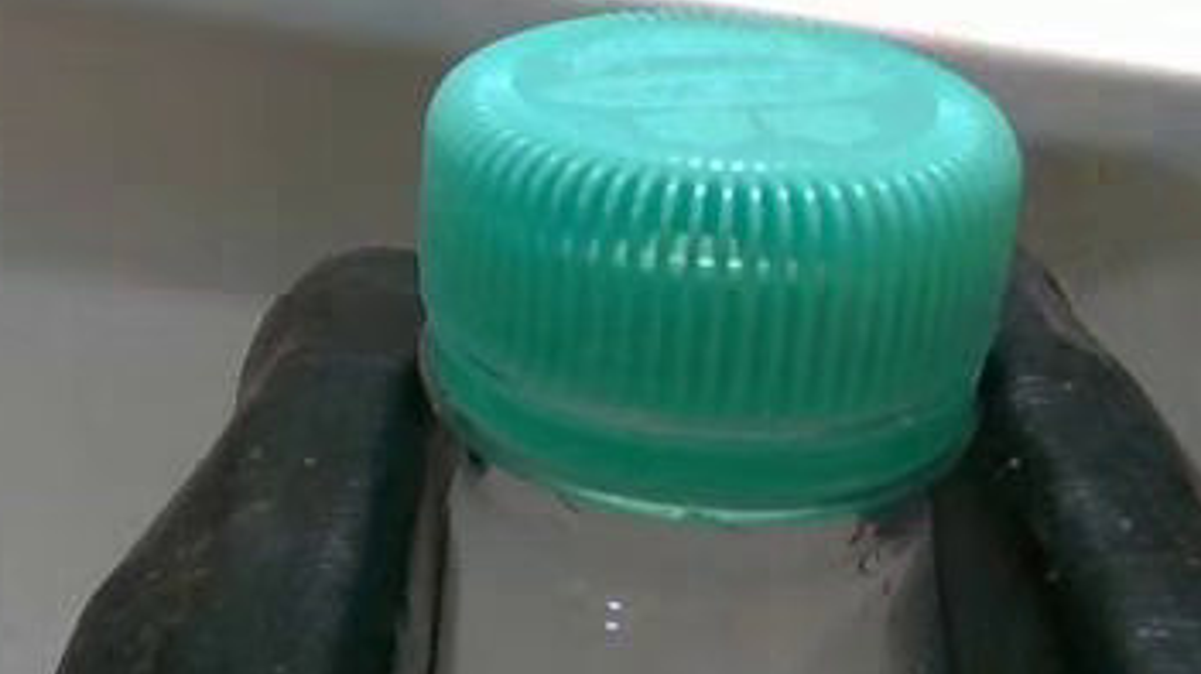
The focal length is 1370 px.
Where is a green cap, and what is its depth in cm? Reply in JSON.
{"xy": [723, 237], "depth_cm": 6.3}
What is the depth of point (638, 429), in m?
0.066
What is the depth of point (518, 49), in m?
0.082
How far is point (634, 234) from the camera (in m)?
0.063
